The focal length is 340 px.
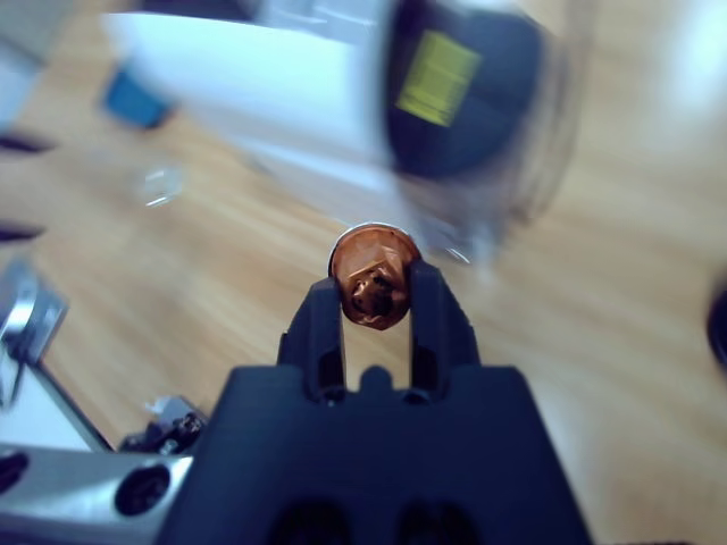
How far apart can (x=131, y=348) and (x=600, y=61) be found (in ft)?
2.060

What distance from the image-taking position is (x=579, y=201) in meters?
0.310

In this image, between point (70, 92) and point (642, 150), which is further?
point (70, 92)

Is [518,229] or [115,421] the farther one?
[115,421]

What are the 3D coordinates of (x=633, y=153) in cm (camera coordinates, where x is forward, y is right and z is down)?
(30.2, 23.5, -12.2)

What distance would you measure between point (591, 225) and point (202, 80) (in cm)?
32.4

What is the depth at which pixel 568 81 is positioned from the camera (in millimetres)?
329

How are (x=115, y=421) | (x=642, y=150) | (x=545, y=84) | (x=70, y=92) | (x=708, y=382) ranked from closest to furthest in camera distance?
(x=545, y=84) → (x=708, y=382) → (x=642, y=150) → (x=115, y=421) → (x=70, y=92)

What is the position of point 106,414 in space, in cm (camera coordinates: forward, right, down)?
(43.0, -34.5, 16.3)

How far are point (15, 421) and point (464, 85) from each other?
725mm

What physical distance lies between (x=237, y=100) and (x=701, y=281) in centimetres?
37.3

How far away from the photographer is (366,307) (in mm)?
114

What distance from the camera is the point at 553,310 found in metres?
0.302

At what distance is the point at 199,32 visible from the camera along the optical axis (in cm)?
18.0

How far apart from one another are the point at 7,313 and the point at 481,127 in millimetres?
704

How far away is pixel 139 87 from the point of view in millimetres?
541

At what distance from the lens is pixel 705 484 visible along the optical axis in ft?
0.808

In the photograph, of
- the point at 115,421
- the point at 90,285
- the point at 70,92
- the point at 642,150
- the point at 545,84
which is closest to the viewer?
the point at 545,84

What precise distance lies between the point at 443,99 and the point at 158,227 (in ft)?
1.463

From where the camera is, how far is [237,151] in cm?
45.1

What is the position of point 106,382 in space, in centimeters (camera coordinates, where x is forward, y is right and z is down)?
(44.2, -35.3, 12.4)

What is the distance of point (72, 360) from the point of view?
0.469 m

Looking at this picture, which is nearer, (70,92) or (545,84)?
(545,84)
